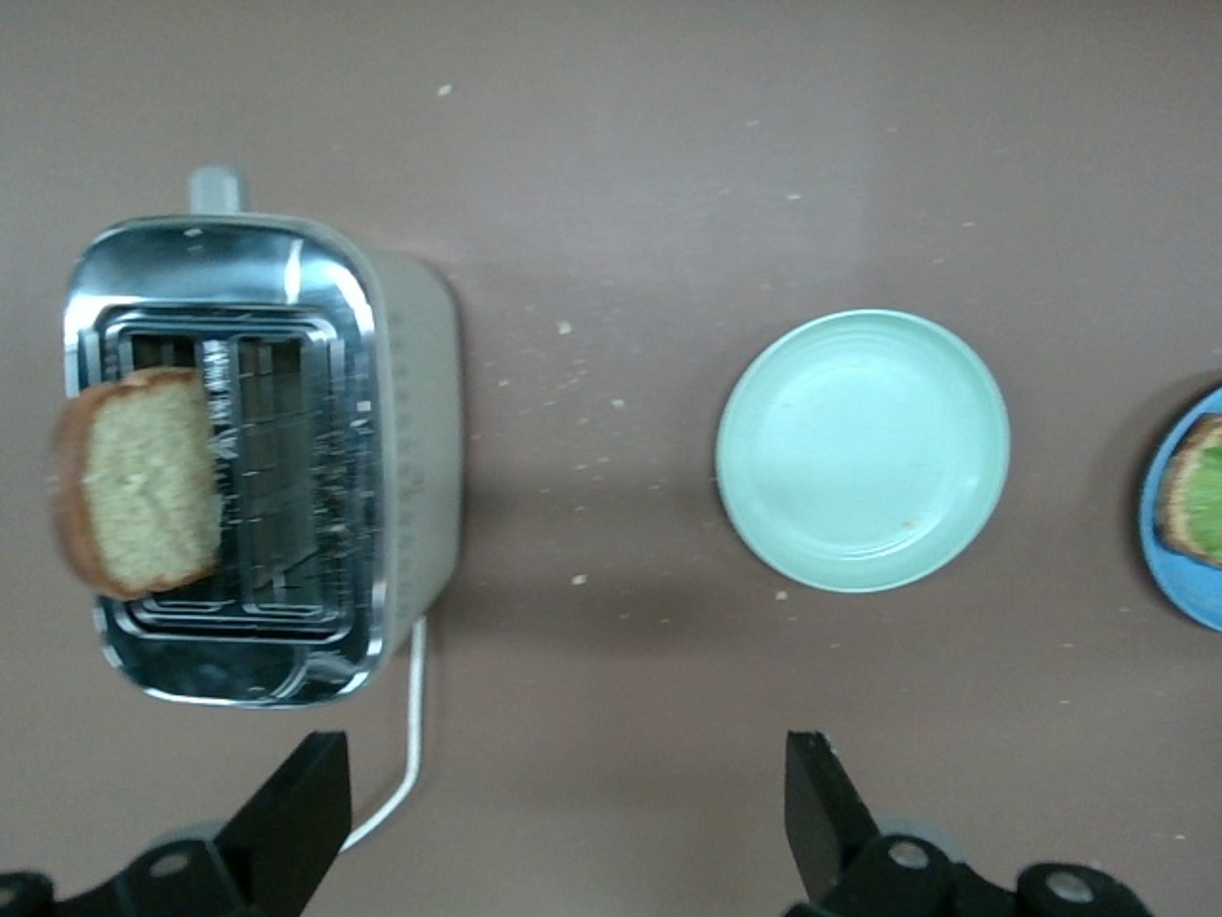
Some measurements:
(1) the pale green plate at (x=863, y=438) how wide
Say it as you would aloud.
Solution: eight inches
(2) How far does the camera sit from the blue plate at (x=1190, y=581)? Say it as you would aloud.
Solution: twenty-one inches
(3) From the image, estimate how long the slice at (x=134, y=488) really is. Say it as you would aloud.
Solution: four inches
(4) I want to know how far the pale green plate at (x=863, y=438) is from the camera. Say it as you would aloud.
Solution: twenty-one inches
